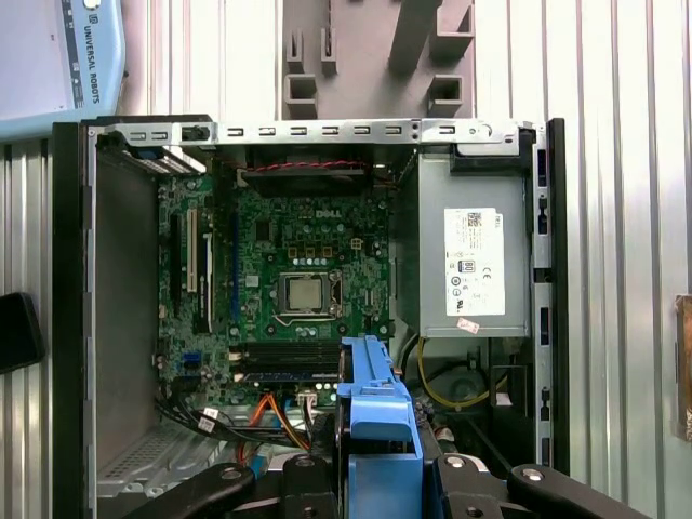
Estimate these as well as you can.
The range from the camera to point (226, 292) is 0.416 m.
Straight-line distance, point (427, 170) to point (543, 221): 0.090 m.
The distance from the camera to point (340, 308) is 0.447 m.
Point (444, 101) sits 0.428 m from the camera.
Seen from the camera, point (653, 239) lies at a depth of 0.466 m.
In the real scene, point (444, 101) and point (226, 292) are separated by 0.288 m, point to point.
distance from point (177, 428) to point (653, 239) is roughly 0.549 m
